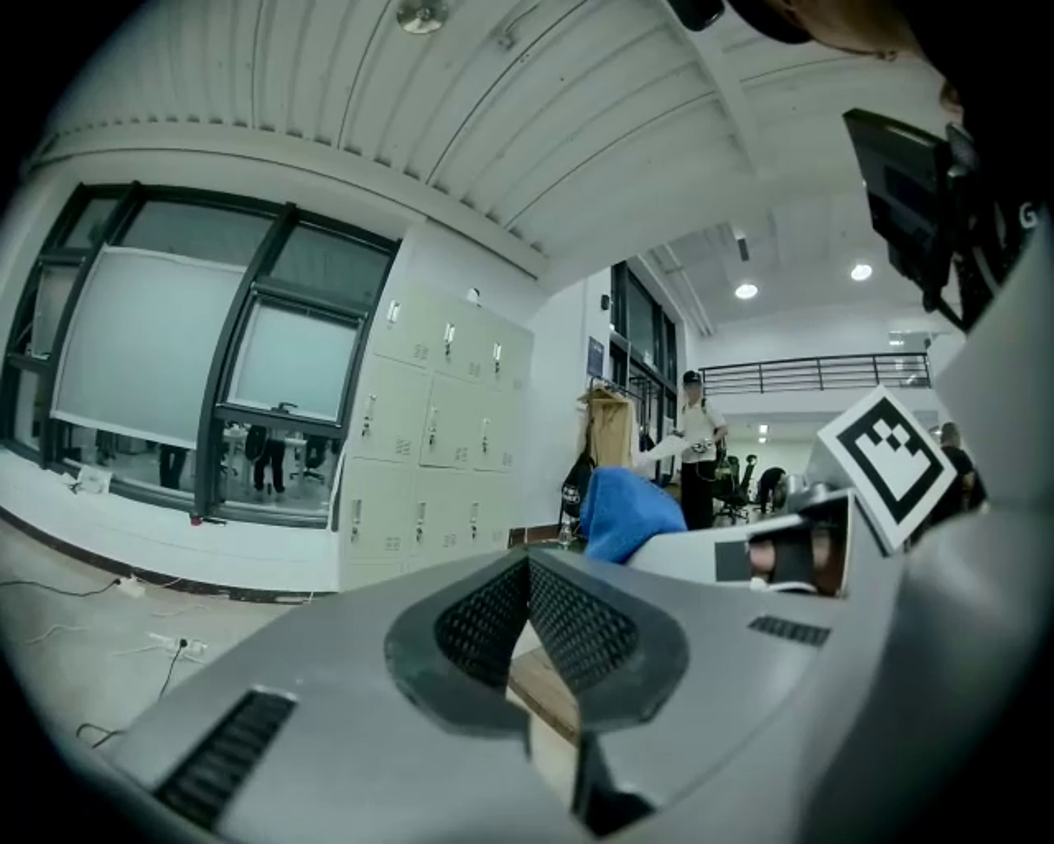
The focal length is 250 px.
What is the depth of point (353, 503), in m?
0.92
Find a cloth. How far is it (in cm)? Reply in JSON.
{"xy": [631, 508], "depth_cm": 12.6}
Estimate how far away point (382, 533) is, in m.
0.99
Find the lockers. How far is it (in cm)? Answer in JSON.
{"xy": [432, 472], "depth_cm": 115.1}
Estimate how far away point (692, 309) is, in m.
5.50
